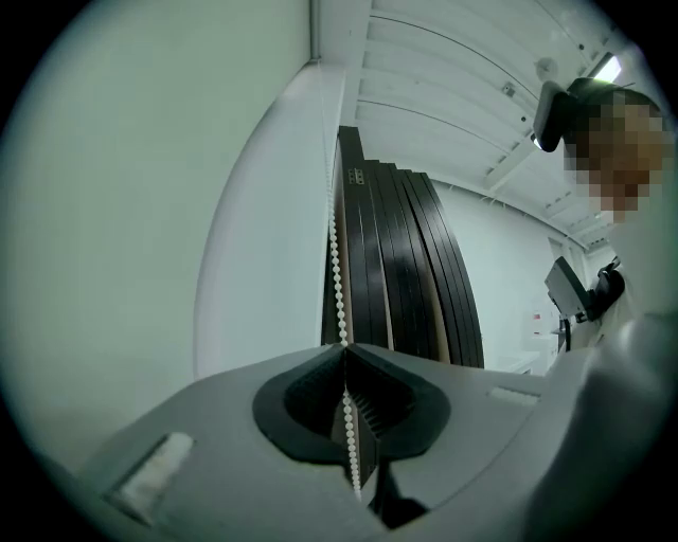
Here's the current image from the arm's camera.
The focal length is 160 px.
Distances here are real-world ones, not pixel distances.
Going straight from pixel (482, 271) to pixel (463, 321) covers 1624mm.
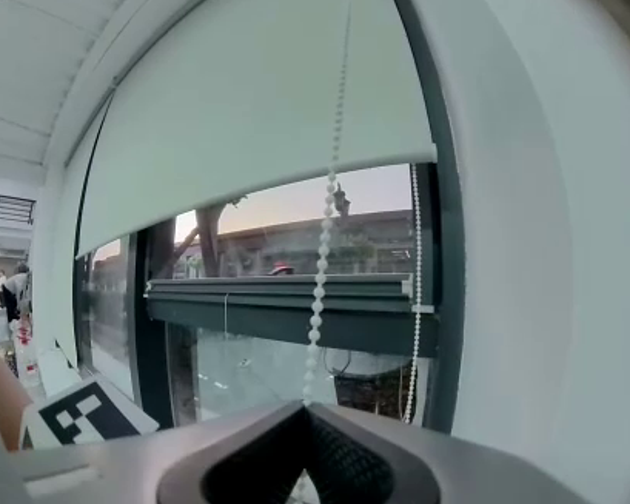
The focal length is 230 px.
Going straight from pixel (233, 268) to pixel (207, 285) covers 80mm.
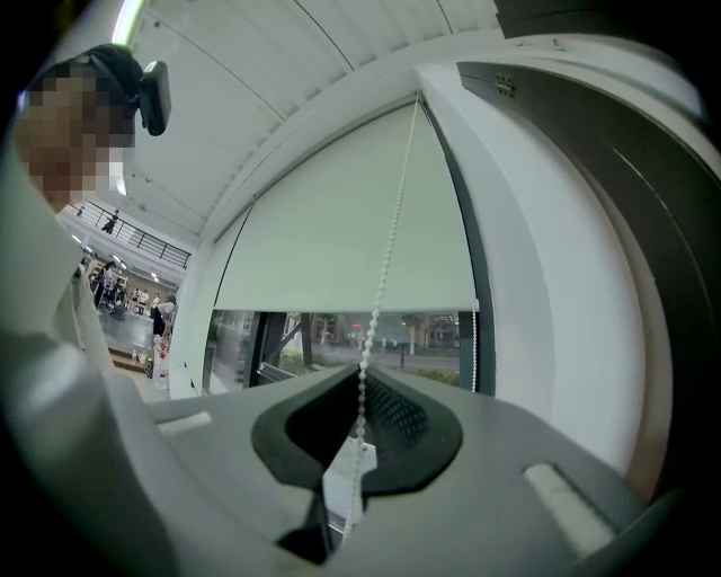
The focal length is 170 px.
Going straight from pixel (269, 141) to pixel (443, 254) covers 1766mm.
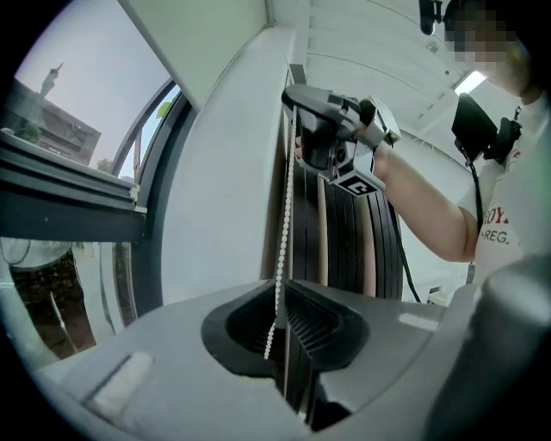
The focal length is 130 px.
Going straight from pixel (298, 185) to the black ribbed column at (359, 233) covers 271mm.
